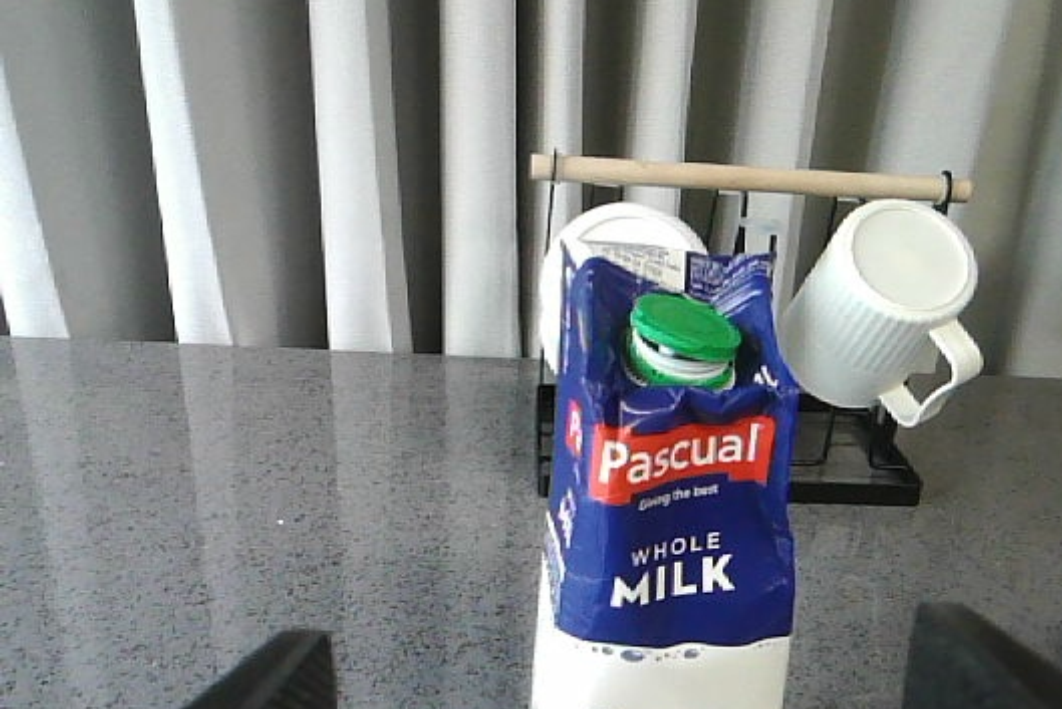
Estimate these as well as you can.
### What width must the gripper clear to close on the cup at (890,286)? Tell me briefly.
Close to 9.9 cm.

